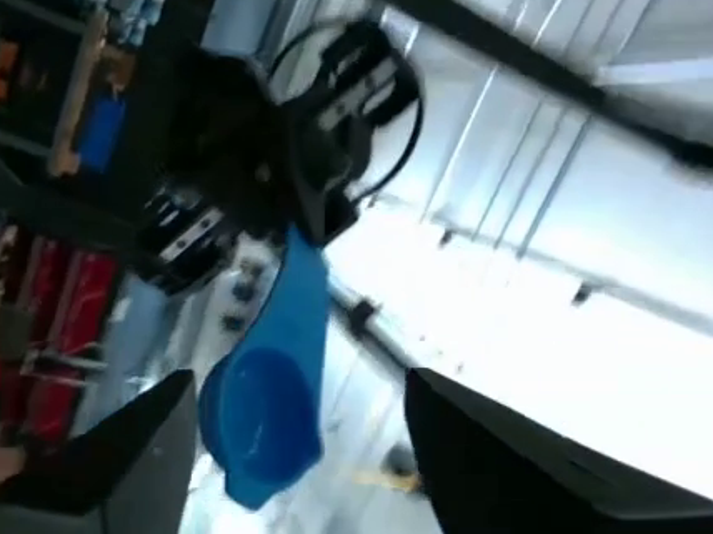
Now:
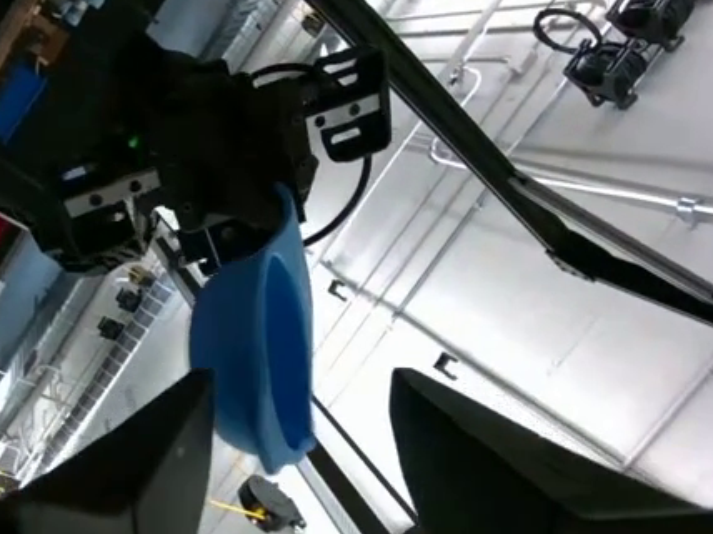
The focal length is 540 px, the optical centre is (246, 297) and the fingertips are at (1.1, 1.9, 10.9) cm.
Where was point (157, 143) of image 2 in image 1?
[208, 189]
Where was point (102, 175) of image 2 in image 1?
[181, 222]
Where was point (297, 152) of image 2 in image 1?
[320, 153]
